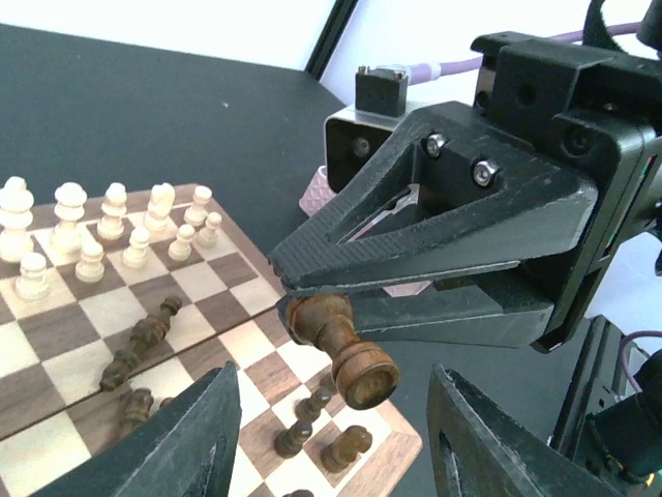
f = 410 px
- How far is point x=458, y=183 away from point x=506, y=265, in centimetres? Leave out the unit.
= 3.0
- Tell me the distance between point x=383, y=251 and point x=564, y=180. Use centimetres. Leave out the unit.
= 4.8
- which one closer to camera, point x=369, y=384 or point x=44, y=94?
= point x=369, y=384
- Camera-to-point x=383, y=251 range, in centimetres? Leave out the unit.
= 10.3
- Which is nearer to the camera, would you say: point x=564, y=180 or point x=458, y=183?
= point x=564, y=180
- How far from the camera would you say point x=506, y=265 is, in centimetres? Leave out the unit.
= 10.8
